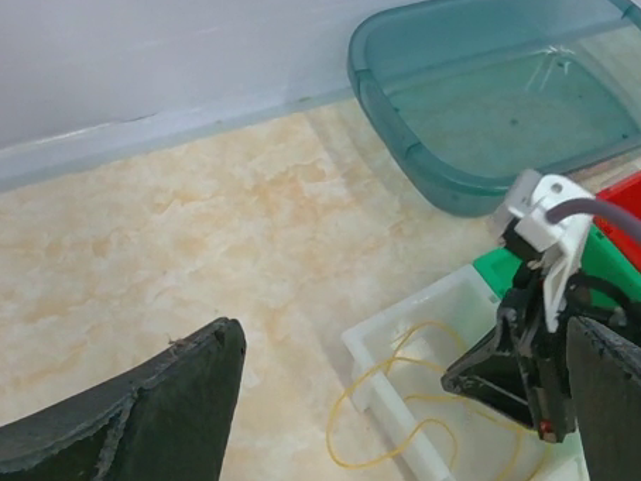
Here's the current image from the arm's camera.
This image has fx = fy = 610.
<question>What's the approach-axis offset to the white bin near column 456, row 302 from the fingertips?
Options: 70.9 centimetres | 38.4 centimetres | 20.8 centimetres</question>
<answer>20.8 centimetres</answer>
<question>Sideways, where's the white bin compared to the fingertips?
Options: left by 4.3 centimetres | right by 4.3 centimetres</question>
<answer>right by 4.3 centimetres</answer>
